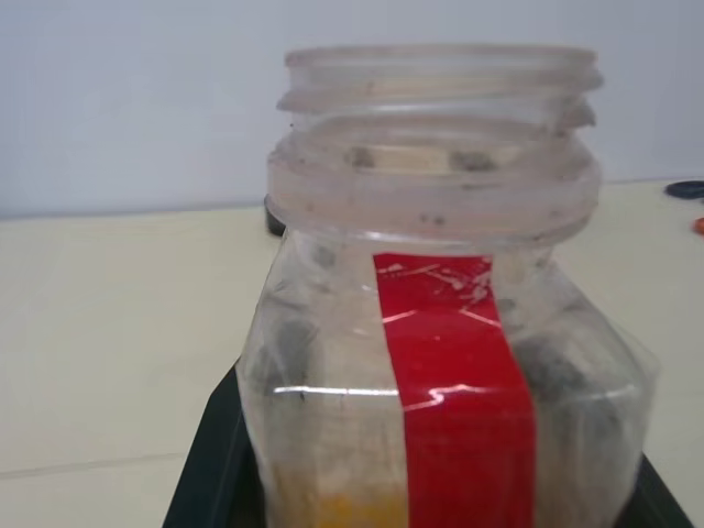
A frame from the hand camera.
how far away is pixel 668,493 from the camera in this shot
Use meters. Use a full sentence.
Along the camera's viewing axis, pixel 668,493 is 0.067 meters out.
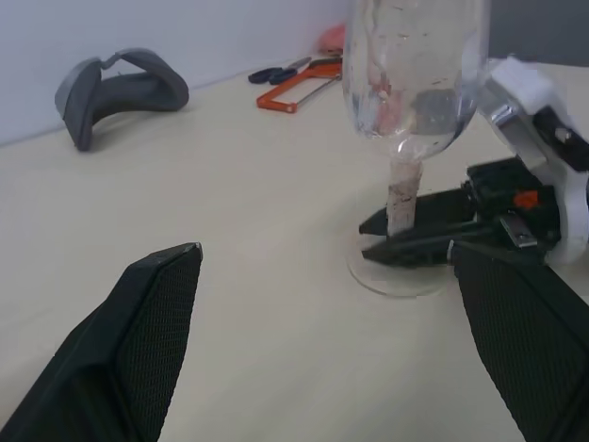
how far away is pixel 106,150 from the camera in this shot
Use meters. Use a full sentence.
Along the camera's viewing axis, pixel 106,150 is 0.473 meters out.
